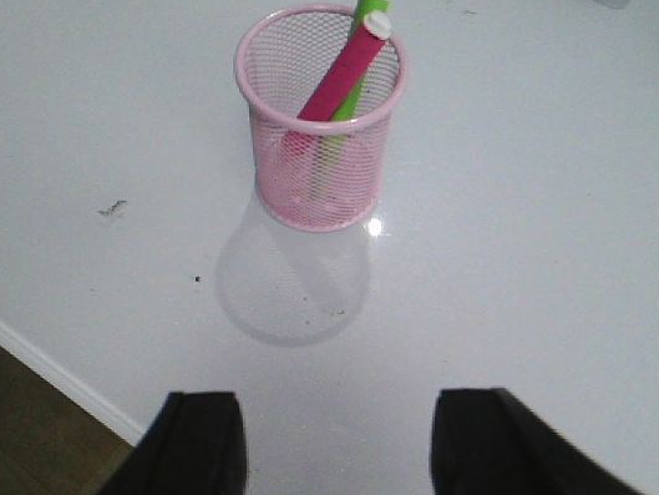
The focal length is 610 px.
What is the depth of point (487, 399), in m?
0.11
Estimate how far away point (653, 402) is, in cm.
33.8
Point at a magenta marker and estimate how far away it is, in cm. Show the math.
Location: (373, 33)
Endpoints: (335, 61), (359, 78)
Apparent span = sqrt((359 - 335)**2 + (78 - 61)**2) = 29 px
Physical span ~ 1.5 cm
Depth = focal length * physical span / apparent span = 610 * 1.5 / 29 = 31.6 cm
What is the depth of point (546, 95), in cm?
44.3
